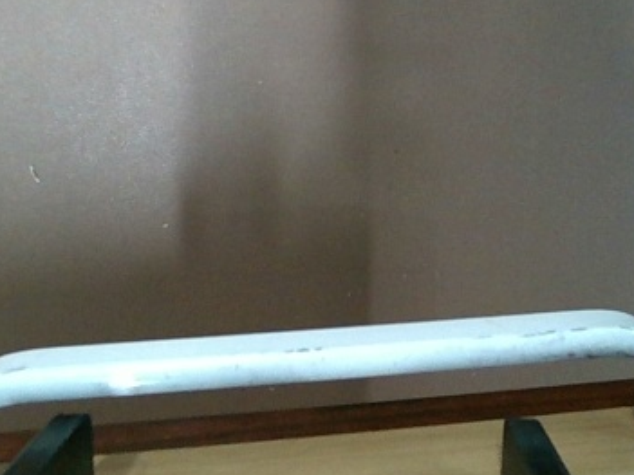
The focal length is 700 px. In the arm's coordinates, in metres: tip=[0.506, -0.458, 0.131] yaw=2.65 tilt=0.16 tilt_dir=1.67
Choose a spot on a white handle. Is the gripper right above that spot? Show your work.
White handle: pixel (522, 338)
Going straight down, the gripper lands at: (287, 247)
Offset right in the image ≈ 0.054 m
Offset up in the image ≈ 0.022 m (measured parallel to the ground, though from here the point appears below the landing spot)
Image right, in the arm's axes = (cos(yaw), sin(yaw)) = (cos(2.65), sin(2.65)) = (-0.882, 0.472)
Image up, in the arm's axes = (-sin(yaw), cos(yaw)) = (-0.472, -0.882)
Move = offset right * image right + offset up * image up = 0.054 * (-0.882, 0.472) + 0.022 * (-0.472, -0.882) = (-0.058, 0.006) m
Target = tip + move = (0.506, -0.458) + (-0.058, 0.006) = (0.448, -0.452) m
Length of the move = sqrt((-0.058)^2 + 0.006^2) = 0.058 m
Lined up (within 0.02 m)? 0.058 >= 0.02, so no
